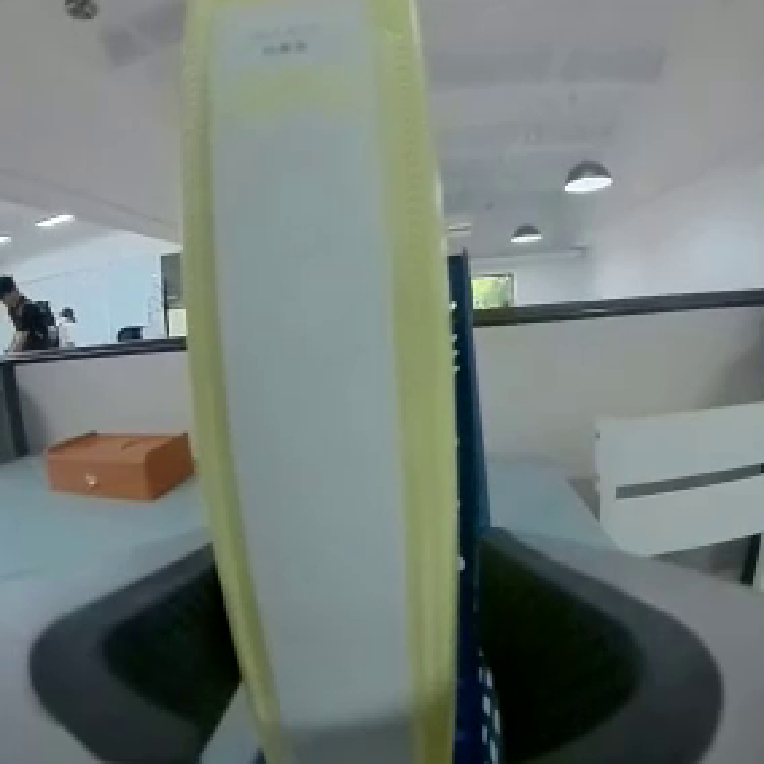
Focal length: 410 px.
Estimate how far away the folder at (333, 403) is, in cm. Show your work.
Physical span ~ 4.6 cm
Opposite edges: (192, 411), (452, 397)
Span in pixels = sqrt((452 - 192)**2 + (411 - 397)**2) = 260 px
Depth = focal length * physical span / span in pixels = 410 * 4.6 / 260 = 7.3 cm
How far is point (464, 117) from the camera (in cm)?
428.9
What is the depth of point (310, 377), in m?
0.068
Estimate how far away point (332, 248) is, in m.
0.067
